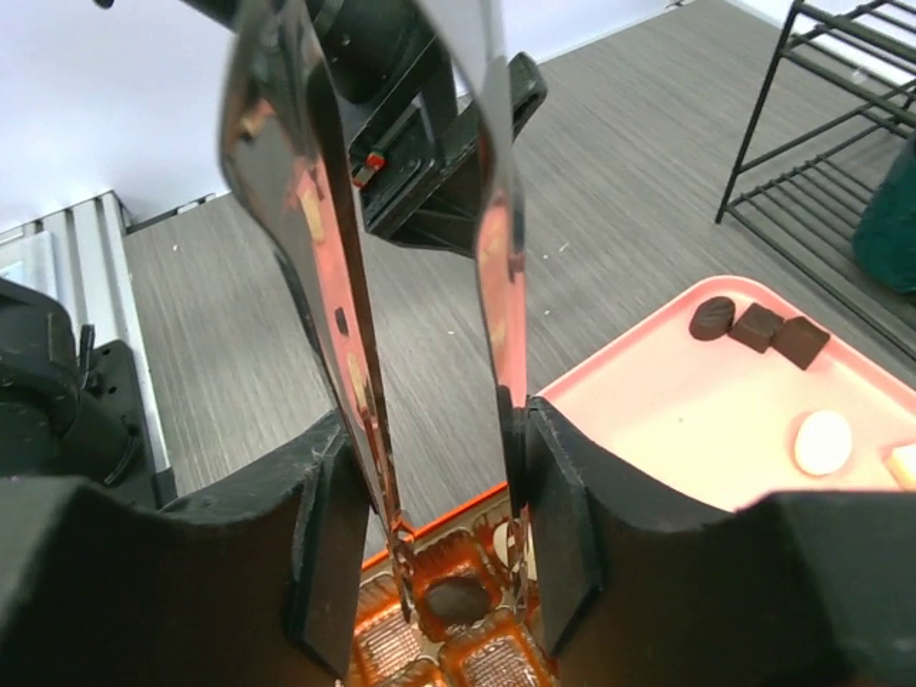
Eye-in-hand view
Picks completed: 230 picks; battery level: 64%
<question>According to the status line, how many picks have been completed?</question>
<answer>230 picks</answer>
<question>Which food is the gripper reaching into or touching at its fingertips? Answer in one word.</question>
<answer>Chocolate</answer>
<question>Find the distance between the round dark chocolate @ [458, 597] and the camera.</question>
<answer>30.8cm</answer>
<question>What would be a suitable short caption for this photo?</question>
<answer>Robot gripper above a box of chocolates</answer>
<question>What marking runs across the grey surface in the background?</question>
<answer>It has fine, streaky lines like wood grain.</answer>
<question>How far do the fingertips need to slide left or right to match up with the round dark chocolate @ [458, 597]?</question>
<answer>0.2cm right</answer>
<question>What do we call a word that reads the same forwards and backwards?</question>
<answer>A word that reads the same in both directions is called a palindrome.</answer>
